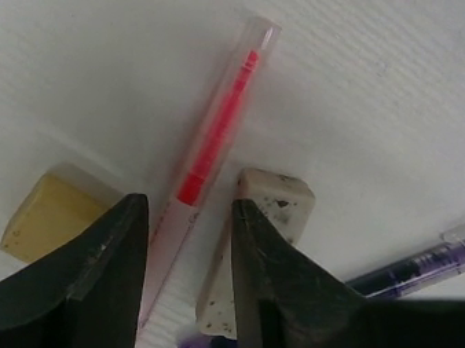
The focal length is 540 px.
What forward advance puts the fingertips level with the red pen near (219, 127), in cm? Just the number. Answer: 1.7
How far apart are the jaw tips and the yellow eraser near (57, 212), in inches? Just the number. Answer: 1.4
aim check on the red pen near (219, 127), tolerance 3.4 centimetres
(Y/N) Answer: Y
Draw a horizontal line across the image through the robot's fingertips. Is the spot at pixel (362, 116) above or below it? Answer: above
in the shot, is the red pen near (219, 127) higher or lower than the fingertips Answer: higher
